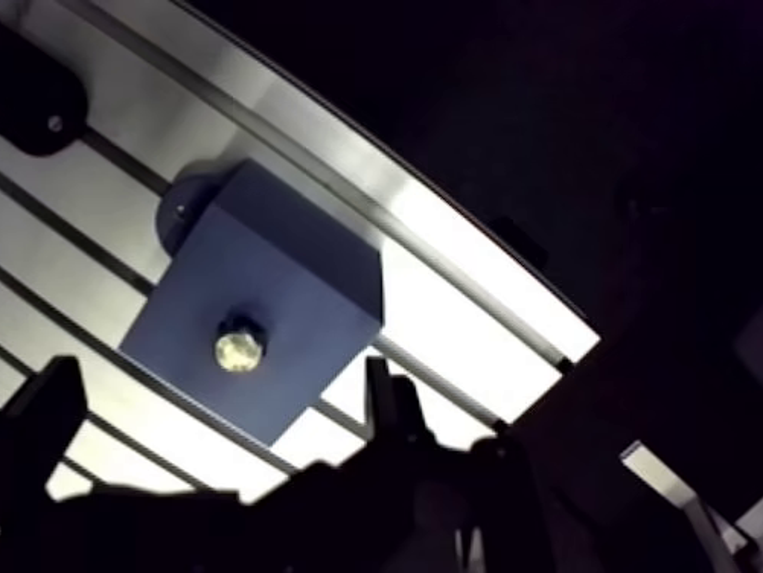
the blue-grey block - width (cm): 7.3
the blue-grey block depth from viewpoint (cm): 19.9
